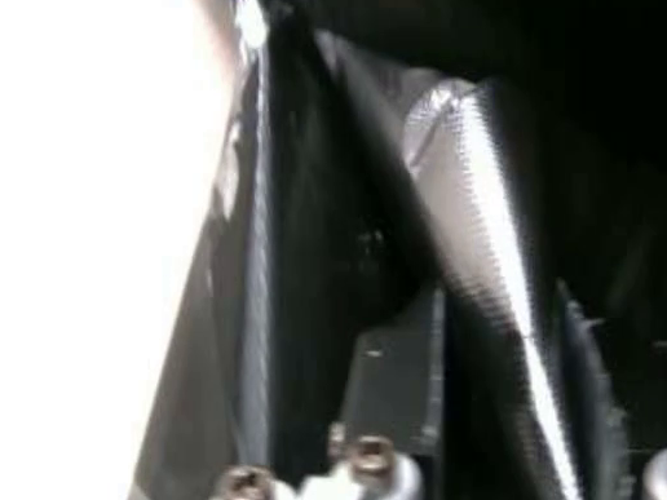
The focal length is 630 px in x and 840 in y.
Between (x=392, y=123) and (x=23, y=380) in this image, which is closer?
(x=392, y=123)

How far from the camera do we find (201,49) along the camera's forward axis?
202 mm

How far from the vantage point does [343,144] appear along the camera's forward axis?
124 mm

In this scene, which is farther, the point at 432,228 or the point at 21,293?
the point at 21,293

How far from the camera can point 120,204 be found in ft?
0.622

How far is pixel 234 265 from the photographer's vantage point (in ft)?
0.381

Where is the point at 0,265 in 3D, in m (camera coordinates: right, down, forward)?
(-0.083, 0.004, 0.177)

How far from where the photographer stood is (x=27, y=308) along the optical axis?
178 mm

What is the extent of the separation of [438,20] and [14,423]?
131 mm

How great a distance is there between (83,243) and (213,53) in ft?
0.185

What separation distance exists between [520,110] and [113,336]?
0.411 ft

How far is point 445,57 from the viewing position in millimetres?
117

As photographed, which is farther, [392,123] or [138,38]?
[138,38]

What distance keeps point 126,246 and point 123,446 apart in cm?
4.1

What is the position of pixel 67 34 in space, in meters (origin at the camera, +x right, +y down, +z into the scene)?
(-0.071, -0.044, 0.191)

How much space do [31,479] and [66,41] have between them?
89 millimetres

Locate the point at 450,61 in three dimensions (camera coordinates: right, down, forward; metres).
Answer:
(0.022, -0.026, 0.117)

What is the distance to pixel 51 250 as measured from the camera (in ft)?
0.597

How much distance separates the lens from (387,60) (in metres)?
0.119

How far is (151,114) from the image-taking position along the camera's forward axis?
0.643 feet

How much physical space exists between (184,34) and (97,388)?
8.1 cm
